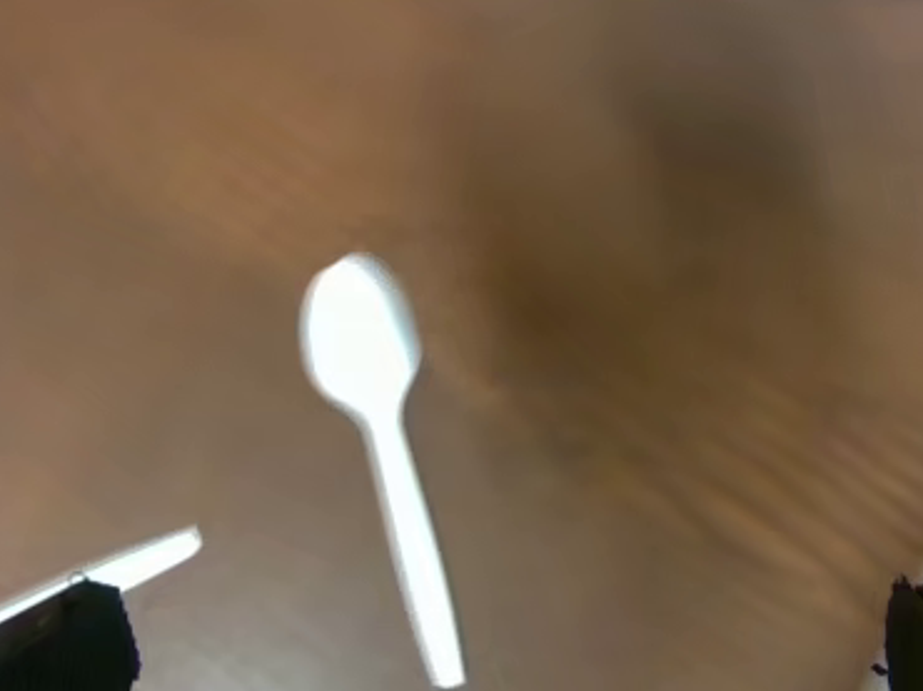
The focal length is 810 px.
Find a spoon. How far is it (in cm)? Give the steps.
Position in the image: (357, 333)
Edges: (338, 263), (444, 687)
Apparent size = √((444 - 338)² + (687 - 263)²) = 437 px
True size ≈ 16.6 cm
Distance from the camera = focal length · true size / apparent size = 810 · 16.6 / 437 = 30.8 cm
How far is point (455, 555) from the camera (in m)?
0.305
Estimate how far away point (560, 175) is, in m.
0.343
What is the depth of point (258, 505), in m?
0.303
